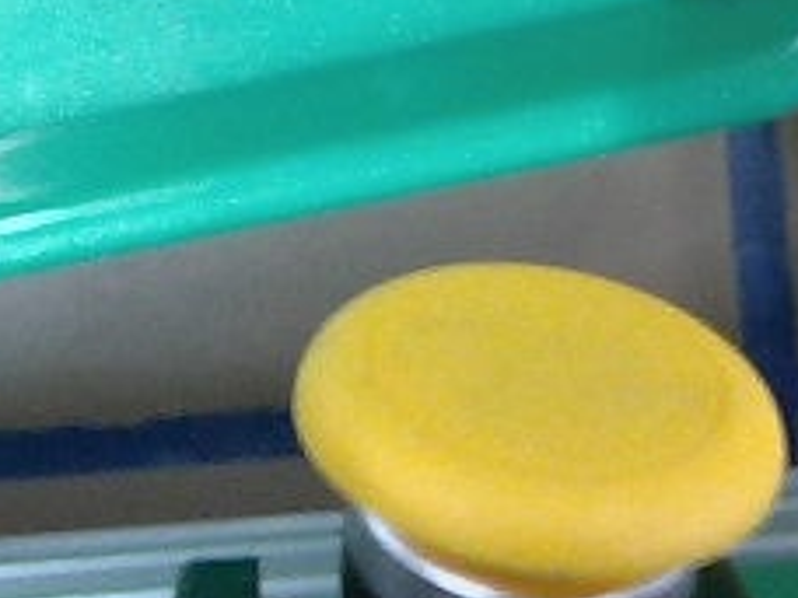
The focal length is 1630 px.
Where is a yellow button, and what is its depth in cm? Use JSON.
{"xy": [547, 428], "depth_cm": 13.7}
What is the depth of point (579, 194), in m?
0.293
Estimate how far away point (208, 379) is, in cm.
29.9
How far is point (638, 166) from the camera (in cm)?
29.2
